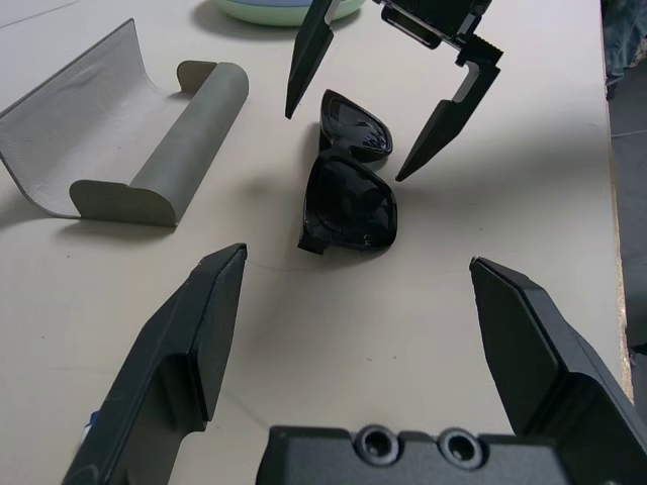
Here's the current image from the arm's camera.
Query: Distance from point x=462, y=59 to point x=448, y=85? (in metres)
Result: approximately 0.160 metres
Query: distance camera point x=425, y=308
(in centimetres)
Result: approximately 19.5 centimetres
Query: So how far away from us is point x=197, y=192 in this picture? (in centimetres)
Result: approximately 24.8 centimetres
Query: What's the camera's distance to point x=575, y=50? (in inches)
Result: approximately 15.8 inches
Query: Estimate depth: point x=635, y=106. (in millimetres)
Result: approximately 1829 millimetres
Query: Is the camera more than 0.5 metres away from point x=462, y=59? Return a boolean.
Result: false
